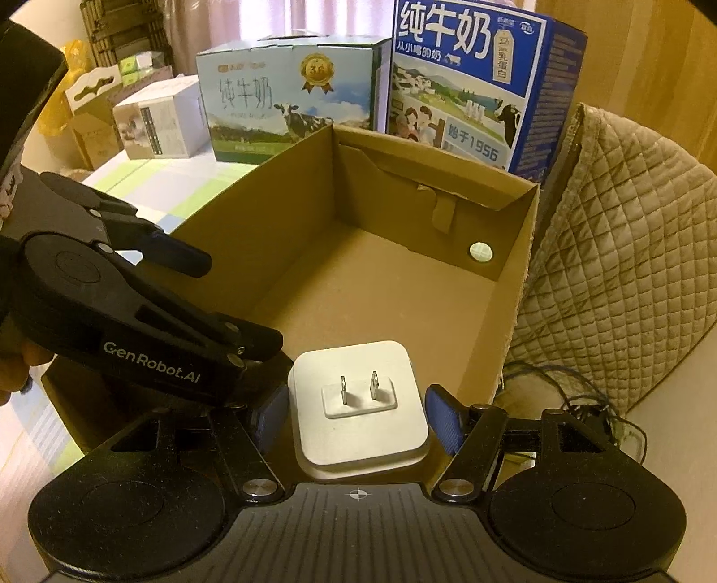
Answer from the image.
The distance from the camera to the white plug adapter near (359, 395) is 13.2 centimetres.
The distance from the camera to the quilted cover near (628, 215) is 34.2 centimetres.
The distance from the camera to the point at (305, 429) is 12.3 centimetres.
